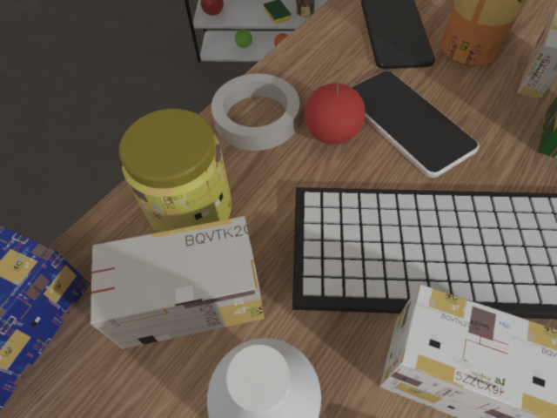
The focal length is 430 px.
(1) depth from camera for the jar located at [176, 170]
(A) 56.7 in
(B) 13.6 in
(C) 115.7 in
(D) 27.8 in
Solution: B
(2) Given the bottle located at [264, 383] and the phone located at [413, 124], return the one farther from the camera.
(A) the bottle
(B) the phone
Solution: B
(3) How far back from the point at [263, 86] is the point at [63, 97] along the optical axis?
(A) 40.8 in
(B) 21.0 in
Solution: A
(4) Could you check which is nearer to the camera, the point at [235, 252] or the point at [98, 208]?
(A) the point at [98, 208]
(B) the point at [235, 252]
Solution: B
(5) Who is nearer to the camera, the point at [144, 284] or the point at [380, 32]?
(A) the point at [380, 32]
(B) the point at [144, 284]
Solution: B
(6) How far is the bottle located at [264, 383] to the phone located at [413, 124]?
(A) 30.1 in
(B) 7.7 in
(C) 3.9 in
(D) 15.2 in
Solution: D
